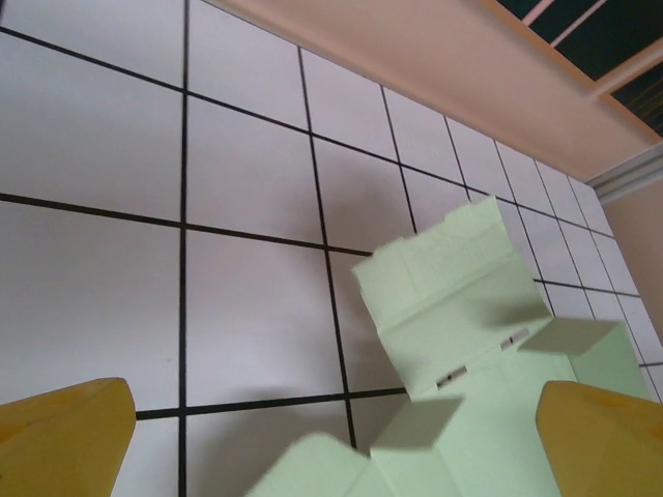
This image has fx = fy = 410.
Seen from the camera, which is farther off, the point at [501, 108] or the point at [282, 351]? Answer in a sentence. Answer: Of the point at [501, 108] and the point at [282, 351], the more distant from the viewpoint is the point at [501, 108].
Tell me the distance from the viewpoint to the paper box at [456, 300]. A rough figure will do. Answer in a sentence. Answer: The paper box at [456, 300] appears at a camera distance of 229 millimeters.
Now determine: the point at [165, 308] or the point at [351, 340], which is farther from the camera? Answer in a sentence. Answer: Checking the point at [165, 308] against the point at [351, 340], the farther from the camera turns out to be the point at [351, 340].
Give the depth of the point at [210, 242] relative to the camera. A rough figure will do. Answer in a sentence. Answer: The camera is separated from the point at [210, 242] by 240 millimeters.
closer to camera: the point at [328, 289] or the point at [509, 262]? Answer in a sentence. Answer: In the comparison between the point at [328, 289] and the point at [509, 262], the closer to the camera is the point at [509, 262].
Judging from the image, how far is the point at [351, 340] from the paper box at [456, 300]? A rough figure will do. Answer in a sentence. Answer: The point at [351, 340] and the paper box at [456, 300] sit about 77 millimeters from each other.
